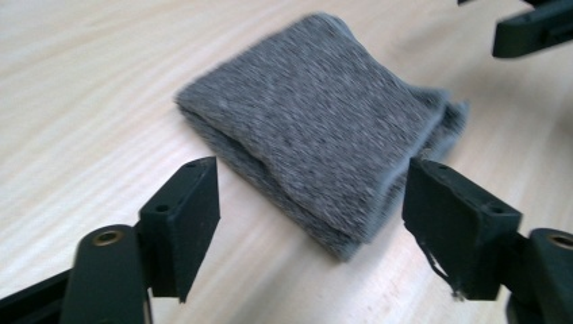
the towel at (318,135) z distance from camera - 0.177 metres
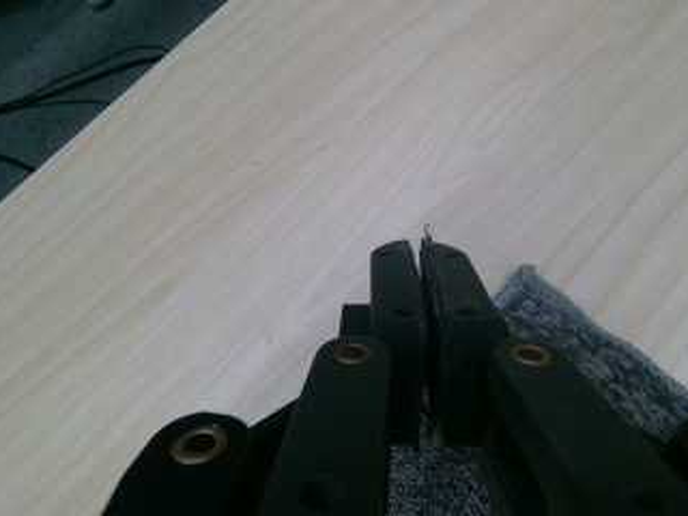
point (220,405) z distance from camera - 0.193 metres
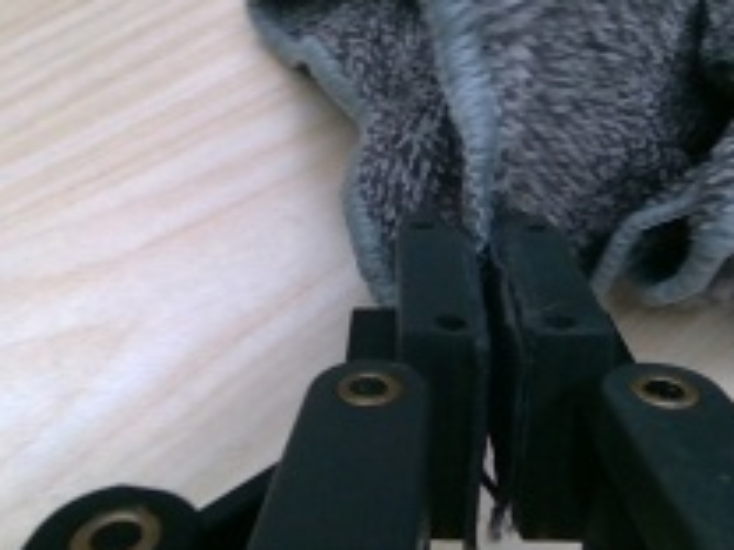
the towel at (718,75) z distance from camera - 0.129 metres
